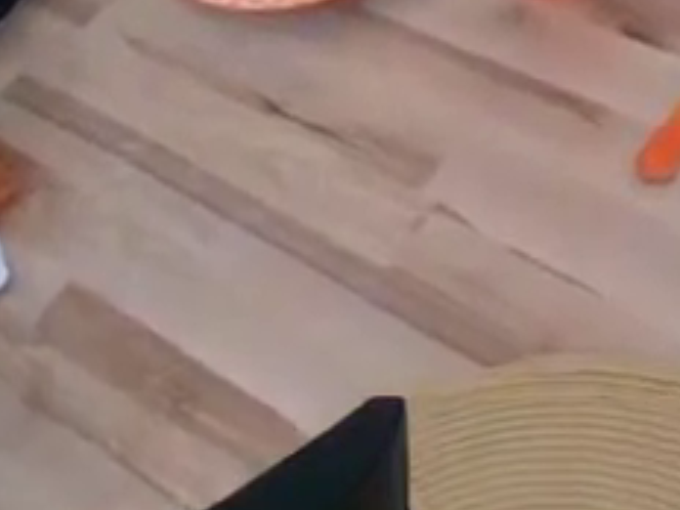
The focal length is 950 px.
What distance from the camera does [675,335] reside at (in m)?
0.412

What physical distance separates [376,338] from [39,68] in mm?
310

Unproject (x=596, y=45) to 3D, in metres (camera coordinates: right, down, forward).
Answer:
(0.138, -0.113, 0.503)

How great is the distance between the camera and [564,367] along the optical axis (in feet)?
1.391

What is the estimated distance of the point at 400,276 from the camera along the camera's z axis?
1.569 feet

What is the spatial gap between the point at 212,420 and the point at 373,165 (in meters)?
0.154

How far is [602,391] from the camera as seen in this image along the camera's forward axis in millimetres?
412

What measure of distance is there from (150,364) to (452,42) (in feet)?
0.775

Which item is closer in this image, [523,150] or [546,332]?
[546,332]

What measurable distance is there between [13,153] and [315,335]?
24.5 centimetres

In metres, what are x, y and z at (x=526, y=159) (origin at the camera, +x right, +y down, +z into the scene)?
(0.096, -0.049, 0.486)

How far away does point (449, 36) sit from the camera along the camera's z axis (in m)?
0.542

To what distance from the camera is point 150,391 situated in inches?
19.65

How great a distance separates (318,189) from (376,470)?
43.9 centimetres

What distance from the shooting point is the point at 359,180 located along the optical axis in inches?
20.33

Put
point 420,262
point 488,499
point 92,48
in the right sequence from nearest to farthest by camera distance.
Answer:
1. point 488,499
2. point 420,262
3. point 92,48

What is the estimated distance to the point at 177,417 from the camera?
486mm

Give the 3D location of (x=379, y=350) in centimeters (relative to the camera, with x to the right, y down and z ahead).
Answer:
(2.0, 4.6, 46.3)

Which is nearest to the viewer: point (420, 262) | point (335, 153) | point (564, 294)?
point (564, 294)

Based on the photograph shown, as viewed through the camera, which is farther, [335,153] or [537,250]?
[335,153]

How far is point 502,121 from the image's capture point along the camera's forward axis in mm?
502

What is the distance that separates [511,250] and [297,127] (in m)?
0.151
